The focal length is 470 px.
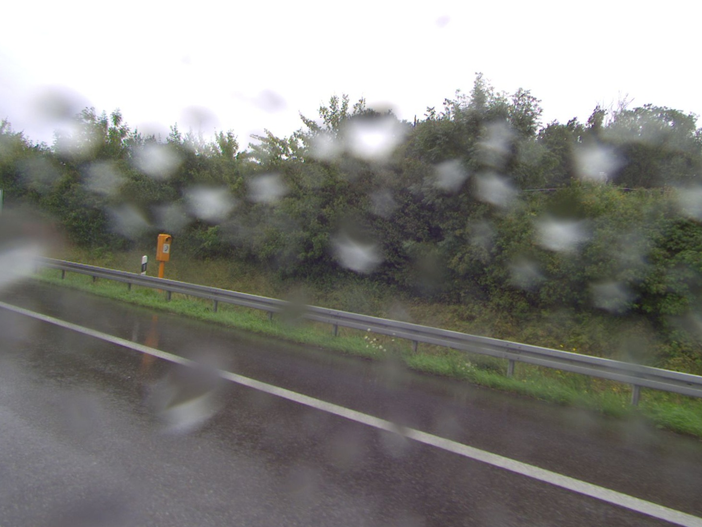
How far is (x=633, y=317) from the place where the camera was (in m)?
10.8

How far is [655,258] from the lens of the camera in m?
9.93

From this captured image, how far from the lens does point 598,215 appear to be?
11.1 metres

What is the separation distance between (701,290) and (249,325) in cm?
1027

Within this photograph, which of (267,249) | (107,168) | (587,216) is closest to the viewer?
(587,216)

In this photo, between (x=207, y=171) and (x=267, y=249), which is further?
(x=207, y=171)

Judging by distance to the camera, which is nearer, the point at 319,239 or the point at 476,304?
the point at 476,304

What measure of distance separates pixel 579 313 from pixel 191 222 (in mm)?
15625

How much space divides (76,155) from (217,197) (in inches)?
497

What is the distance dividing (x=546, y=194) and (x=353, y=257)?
6.31 meters

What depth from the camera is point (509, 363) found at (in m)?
8.87

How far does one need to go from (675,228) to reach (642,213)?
88 centimetres

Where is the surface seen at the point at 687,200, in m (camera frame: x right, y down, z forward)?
(7.61, -1.37, 10.33)

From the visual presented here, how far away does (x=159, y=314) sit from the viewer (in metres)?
13.0

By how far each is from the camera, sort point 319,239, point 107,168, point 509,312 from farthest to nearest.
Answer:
point 107,168 > point 319,239 > point 509,312

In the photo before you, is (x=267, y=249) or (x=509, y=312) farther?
(x=267, y=249)

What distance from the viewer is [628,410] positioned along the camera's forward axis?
22.7 feet

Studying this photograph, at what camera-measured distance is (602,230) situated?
34.9ft

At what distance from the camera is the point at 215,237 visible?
18.6m

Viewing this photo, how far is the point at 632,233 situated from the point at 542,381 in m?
4.69

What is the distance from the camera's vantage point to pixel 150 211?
22.3 meters

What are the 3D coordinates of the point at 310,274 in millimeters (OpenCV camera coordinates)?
(-1393, 367, 16325)

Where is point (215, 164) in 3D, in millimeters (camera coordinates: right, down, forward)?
(-5632, -3934, 20236)
